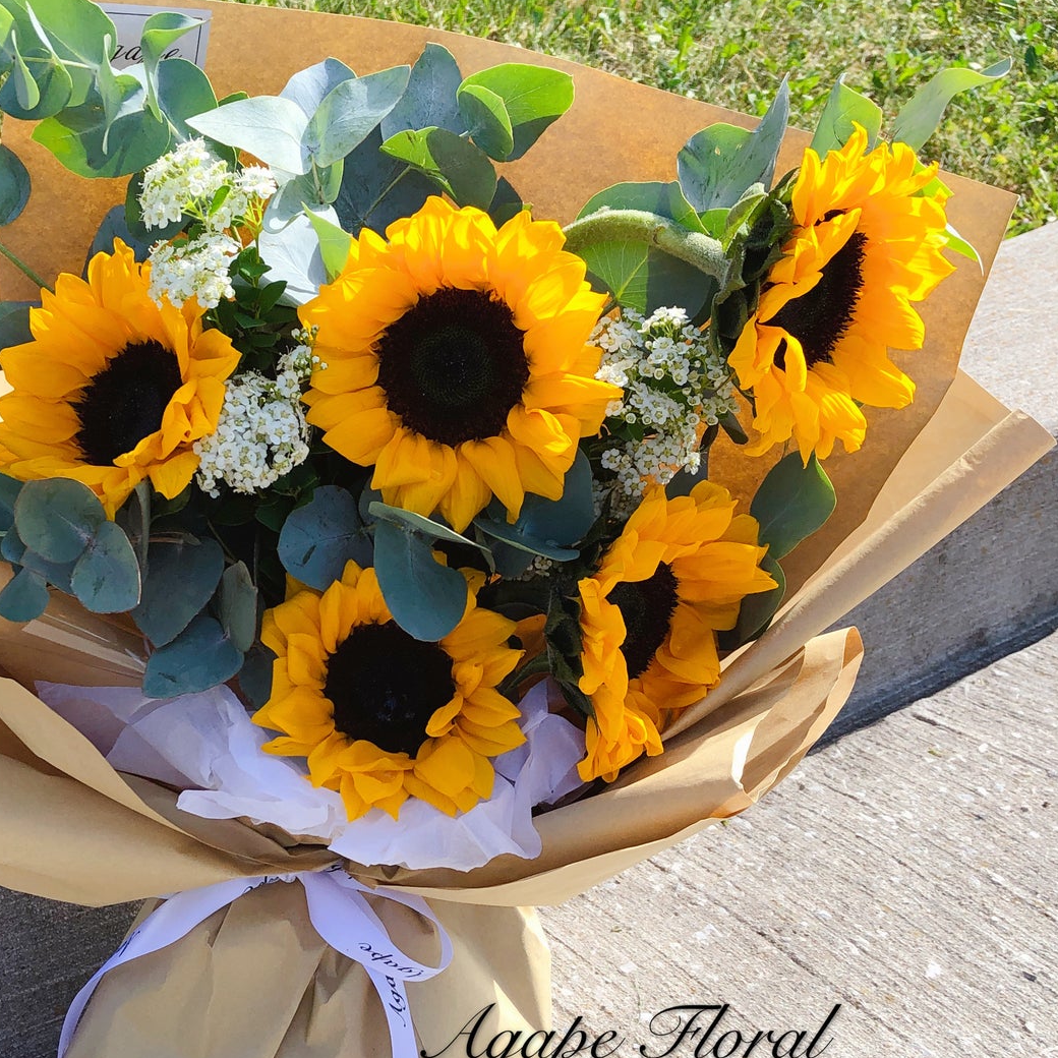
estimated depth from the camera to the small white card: 958mm
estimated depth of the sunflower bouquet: 906mm
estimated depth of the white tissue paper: 948mm
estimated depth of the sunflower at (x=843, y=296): 852mm
